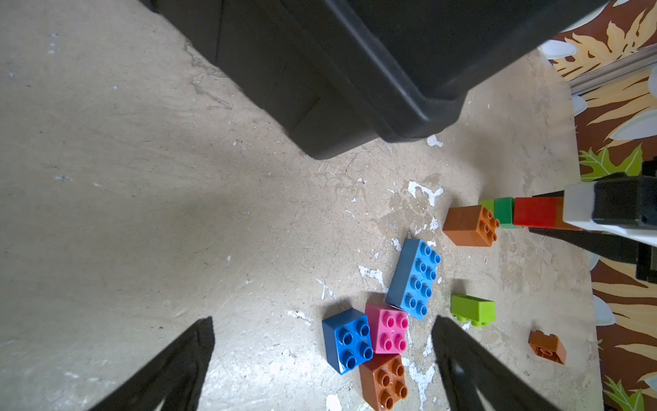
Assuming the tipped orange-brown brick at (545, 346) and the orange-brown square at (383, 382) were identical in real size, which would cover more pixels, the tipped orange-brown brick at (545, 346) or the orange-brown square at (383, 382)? the orange-brown square
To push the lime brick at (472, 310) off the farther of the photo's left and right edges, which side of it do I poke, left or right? right
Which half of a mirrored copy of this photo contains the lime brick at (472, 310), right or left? left
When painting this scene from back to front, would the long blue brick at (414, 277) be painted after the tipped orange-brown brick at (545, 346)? yes
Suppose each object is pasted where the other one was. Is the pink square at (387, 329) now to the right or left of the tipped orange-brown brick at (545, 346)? right
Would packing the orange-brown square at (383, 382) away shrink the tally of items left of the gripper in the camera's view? no
